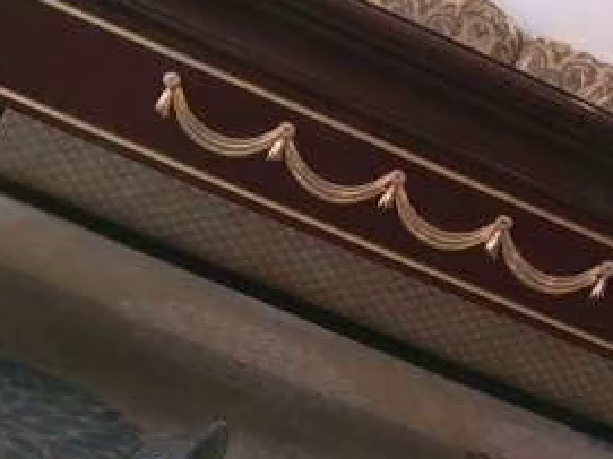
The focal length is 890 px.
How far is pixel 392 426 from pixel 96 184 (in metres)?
0.894

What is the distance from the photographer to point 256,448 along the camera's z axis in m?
1.102

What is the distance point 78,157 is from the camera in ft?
6.416

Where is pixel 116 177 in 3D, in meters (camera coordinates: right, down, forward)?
(-0.403, -0.112, 1.958)

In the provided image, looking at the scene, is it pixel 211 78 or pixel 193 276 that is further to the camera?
pixel 193 276

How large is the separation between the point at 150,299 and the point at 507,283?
0.940 meters

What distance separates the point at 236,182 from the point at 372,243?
5.31 inches

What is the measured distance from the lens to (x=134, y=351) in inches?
50.96

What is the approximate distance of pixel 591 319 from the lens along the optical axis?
32.18 inches

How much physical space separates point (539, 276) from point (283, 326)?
1068mm

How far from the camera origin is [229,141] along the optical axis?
0.809 m

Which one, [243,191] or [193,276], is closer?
[243,191]

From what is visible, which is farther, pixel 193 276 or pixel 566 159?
pixel 193 276

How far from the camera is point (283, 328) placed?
1837mm

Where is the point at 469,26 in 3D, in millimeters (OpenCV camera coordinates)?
(473, -590, 2539)

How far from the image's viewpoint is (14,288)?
4.496 ft

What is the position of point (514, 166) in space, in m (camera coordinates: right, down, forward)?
(0.190, -0.058, 0.797)

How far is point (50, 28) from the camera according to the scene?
0.801 m

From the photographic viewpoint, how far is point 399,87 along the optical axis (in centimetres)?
79.0

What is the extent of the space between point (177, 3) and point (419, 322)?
51.04 inches

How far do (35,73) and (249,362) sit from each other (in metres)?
0.776
